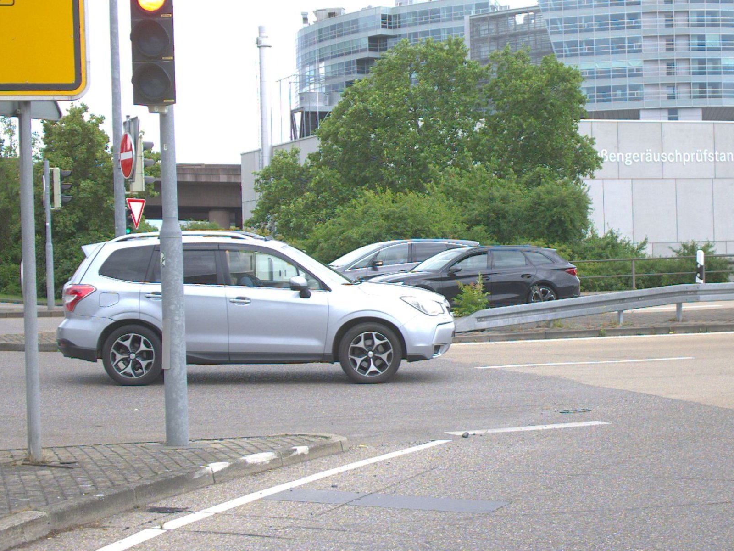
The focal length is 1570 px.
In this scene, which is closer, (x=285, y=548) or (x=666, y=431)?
(x=285, y=548)

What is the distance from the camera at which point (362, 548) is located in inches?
309

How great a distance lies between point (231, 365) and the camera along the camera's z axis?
57.5 feet

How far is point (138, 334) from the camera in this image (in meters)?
17.5

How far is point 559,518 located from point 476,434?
4315mm

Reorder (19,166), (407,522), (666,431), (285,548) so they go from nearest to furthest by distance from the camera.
(285,548)
(407,522)
(666,431)
(19,166)

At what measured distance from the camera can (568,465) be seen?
36.2ft

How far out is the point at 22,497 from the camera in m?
8.75

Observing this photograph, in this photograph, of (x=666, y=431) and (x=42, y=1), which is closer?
(x=42, y=1)

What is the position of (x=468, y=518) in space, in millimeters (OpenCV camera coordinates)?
(558, 1328, 8665)

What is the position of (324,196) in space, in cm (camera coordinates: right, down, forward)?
(-215, -397, 7969)

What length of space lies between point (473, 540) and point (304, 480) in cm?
246

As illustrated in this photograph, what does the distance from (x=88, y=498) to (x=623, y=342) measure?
54.2 ft

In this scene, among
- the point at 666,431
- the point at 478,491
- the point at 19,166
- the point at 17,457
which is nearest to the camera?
the point at 478,491

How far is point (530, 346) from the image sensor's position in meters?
23.8

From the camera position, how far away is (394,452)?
11.9 metres

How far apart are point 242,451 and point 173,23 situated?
119 inches

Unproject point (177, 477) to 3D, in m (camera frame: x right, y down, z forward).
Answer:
(-1.15, 1.21, 9.53)

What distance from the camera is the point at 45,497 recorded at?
28.7 feet

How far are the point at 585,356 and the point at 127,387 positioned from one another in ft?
22.4

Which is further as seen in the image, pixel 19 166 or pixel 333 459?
pixel 19 166

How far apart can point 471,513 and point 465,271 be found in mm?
21979

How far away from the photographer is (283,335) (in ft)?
57.2
